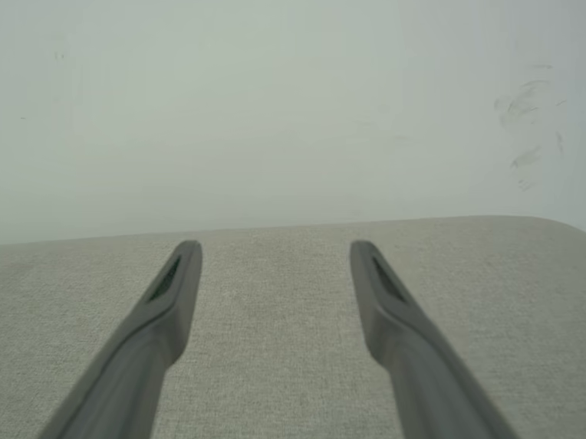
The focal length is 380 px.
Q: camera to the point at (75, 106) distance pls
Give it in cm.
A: Roughly 62.7 cm.
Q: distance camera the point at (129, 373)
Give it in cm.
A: Roughly 6.8 cm from the viewpoint.
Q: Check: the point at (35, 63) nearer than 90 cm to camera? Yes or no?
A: Yes
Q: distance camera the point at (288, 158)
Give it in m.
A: 0.655 m from the camera.
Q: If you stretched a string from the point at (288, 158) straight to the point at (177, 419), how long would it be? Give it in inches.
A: Roughly 19.1 in.
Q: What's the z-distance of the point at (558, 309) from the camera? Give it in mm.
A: 322 mm or so.
